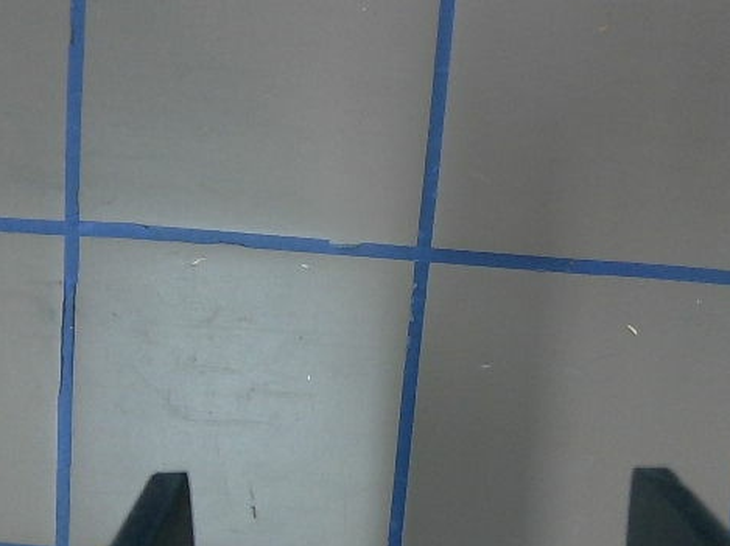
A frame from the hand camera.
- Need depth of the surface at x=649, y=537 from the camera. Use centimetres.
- 13.3 cm
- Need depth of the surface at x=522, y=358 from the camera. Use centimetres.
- 49.7 cm
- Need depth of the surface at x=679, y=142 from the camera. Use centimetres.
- 48.4 cm
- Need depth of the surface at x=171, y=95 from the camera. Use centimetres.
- 48.1 cm
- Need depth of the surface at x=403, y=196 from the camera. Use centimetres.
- 48.7 cm
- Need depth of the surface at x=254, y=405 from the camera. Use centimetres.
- 50.1 cm
